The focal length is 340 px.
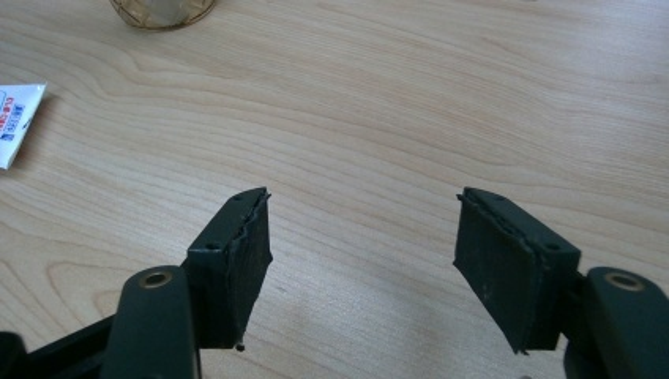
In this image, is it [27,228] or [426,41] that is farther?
[426,41]

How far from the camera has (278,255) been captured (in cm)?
14.2

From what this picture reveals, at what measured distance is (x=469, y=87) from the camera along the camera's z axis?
190mm

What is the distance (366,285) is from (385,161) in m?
0.061

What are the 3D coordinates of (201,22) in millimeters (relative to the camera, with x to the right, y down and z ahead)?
(-92, -117, 238)

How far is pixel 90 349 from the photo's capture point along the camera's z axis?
6.3 cm

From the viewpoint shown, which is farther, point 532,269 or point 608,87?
point 608,87

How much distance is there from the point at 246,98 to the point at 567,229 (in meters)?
0.170

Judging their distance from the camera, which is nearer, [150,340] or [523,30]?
[150,340]

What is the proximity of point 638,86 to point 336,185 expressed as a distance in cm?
17.6

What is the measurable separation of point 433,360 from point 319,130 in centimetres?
11.6

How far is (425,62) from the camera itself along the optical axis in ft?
0.668

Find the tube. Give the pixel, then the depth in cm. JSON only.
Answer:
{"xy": [18, 119], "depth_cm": 18.2}

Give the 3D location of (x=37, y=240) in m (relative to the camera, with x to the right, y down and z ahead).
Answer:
(-0.131, 0.022, 0.150)

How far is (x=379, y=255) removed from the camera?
0.459 feet

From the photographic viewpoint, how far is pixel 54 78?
0.212m

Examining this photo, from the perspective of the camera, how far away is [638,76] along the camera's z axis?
19.0 cm

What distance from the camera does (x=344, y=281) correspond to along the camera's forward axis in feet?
0.441
